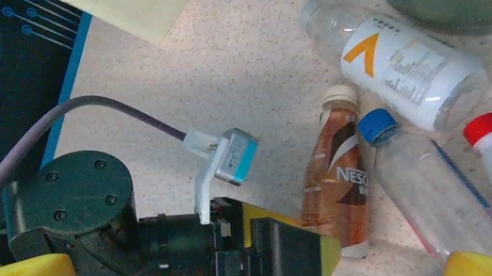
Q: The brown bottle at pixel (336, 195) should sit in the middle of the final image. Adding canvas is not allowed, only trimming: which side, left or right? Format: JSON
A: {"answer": "left"}
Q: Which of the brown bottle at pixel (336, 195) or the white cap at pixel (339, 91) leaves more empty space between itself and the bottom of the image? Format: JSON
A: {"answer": "the white cap"}
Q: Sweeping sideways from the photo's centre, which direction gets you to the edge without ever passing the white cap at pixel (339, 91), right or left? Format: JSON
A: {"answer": "left"}
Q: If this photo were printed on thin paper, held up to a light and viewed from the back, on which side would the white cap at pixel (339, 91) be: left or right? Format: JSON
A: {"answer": "left"}
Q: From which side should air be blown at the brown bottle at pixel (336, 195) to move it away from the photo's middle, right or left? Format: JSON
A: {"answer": "left"}
